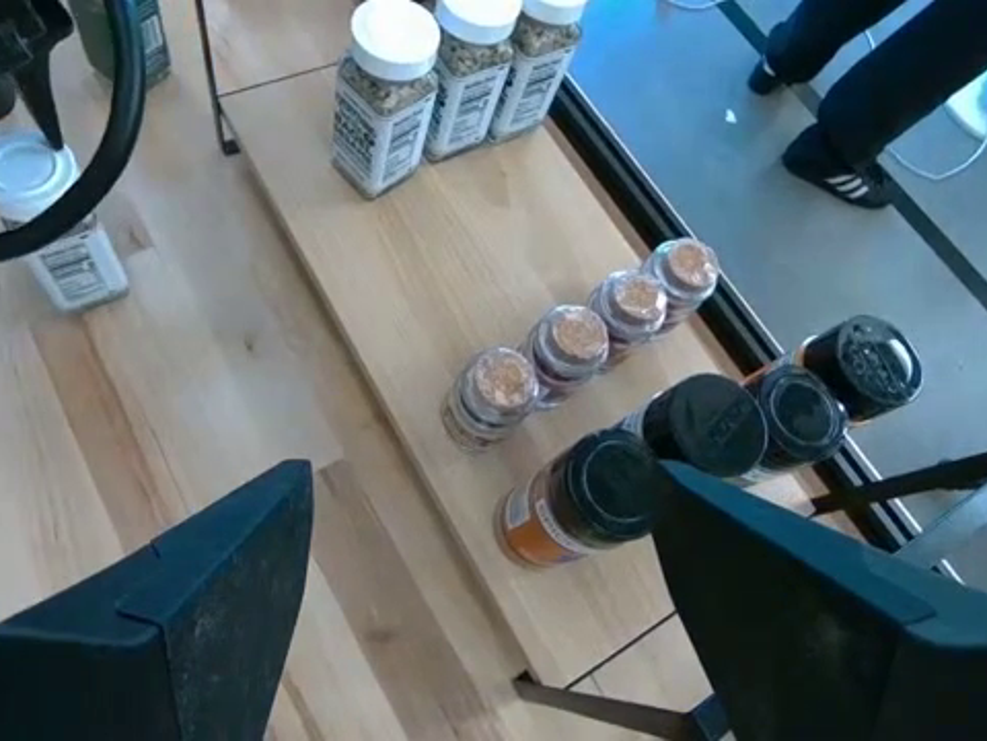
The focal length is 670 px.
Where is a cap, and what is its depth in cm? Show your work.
Location: (401, 50)
Edges: (354, 41), (439, 41)
Size in pixels = 439 − 354 = 85 px
Actual size ≈ 4.3 cm
Depth = focal length × actual size ÷ size in pixels = 670 × 4.3 ÷ 85 = 33.9 cm
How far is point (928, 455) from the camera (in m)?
1.408
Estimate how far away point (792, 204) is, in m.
1.621
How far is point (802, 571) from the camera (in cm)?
6.9
